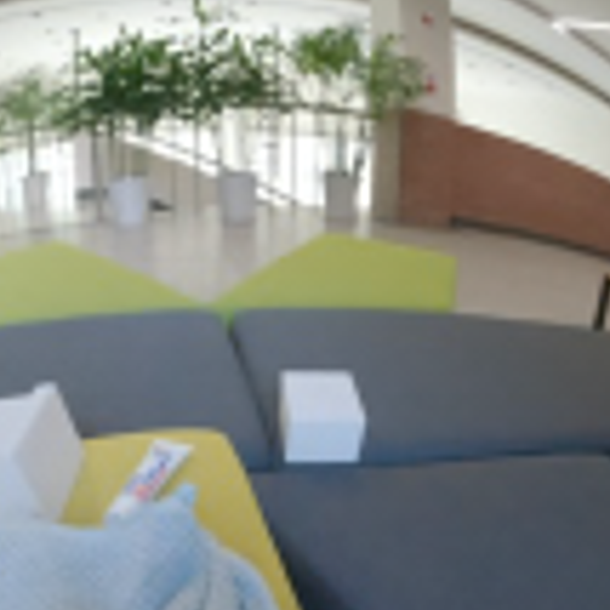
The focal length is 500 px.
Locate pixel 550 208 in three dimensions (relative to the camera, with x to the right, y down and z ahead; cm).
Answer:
(272.5, -122.2, 491.4)

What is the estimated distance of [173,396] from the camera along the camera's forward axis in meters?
0.61

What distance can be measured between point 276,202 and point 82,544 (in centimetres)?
510.2

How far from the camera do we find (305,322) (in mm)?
884

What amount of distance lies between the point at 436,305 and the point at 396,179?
3.44m

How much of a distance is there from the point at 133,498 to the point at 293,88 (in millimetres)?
4166

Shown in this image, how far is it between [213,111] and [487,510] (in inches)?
151.58

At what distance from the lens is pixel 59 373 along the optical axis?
64.6cm

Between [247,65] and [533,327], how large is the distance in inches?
135.17

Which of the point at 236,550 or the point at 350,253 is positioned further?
the point at 350,253

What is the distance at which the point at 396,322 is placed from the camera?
924 mm

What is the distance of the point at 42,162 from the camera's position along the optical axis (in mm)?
5263

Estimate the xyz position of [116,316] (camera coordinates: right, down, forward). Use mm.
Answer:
(-337, 12, 863)

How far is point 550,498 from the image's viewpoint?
1.619ft

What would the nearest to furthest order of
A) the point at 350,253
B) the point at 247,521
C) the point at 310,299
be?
the point at 247,521
the point at 310,299
the point at 350,253

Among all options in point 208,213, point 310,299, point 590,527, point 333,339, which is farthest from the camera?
point 208,213

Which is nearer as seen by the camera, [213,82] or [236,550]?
[236,550]

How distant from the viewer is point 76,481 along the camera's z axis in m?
0.37

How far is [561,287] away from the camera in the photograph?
131.71 inches

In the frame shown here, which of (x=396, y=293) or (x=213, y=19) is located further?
(x=213, y=19)

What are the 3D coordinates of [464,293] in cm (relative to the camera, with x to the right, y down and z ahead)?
(91.3, -10.7, 275.8)

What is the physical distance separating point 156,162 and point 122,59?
5.027ft

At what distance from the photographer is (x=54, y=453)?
0.35 metres
